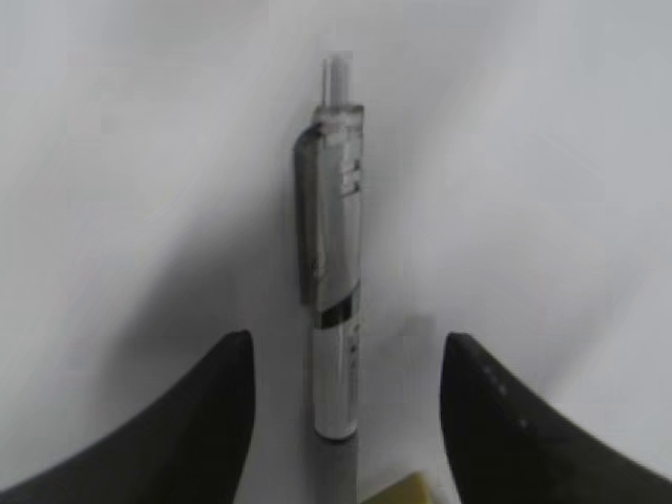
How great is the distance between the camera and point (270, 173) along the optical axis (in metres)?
0.125

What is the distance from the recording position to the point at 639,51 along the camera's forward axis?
12.9 cm

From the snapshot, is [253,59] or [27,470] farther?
[27,470]

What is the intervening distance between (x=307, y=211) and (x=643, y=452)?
141mm

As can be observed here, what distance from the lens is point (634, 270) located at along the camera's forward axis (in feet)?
0.488

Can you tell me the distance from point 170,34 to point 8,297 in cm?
7.4

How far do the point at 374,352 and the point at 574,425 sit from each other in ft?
0.227

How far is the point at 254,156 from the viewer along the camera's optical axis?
0.406 feet

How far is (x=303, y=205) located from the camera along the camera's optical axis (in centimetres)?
12.6

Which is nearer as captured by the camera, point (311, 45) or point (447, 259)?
point (311, 45)

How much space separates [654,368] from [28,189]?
18.1 cm

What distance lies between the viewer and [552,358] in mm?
154

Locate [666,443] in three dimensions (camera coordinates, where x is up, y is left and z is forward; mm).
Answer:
(-70, -109, 172)

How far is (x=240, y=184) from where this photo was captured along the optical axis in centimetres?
12.5

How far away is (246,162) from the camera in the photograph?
0.124 meters

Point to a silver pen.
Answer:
(337, 285)

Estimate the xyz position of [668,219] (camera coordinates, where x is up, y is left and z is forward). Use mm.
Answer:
(3, -93, 145)
